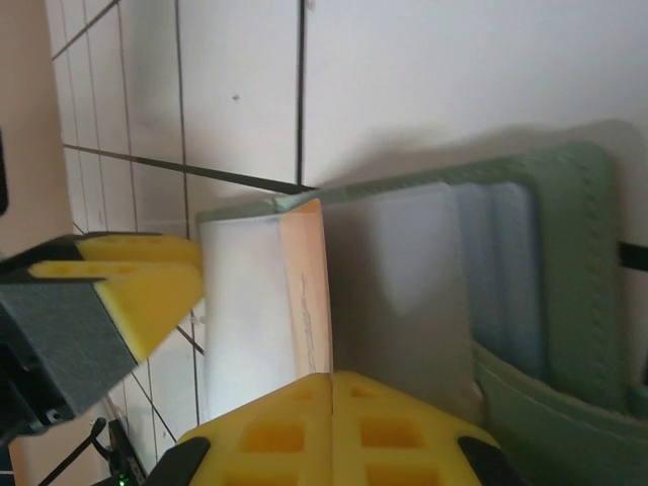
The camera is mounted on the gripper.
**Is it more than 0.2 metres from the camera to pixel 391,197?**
No

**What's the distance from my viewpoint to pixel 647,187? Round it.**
The camera is 6 centimetres from pixel 647,187.

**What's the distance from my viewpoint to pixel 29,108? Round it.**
Maybe 51 centimetres.

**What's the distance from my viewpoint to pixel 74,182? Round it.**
It's about 48 centimetres away.

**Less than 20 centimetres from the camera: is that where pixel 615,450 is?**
Yes

